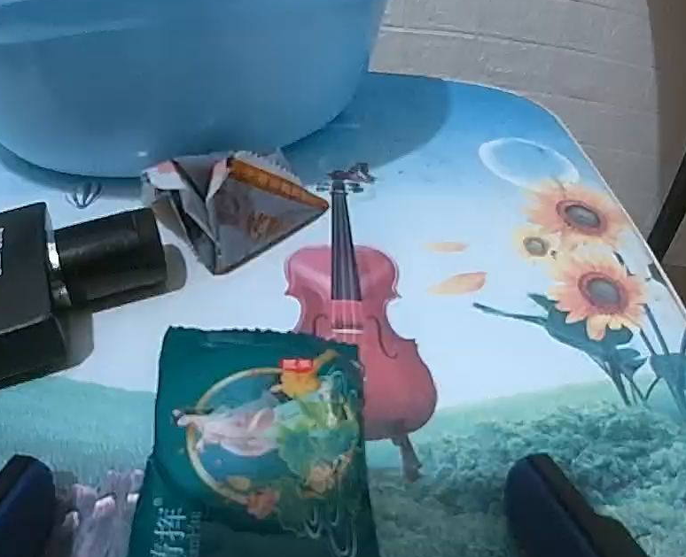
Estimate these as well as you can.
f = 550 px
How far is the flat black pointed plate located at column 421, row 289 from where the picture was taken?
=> I can't answer that: there isn't a flat black pointed plate in the photo.
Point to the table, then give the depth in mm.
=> column 534, row 440, 127 mm
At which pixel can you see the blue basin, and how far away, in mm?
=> column 153, row 59, 152 mm
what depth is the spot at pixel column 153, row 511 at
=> 99 mm
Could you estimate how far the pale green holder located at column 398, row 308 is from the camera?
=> No pale green holder in view, so I can't say.
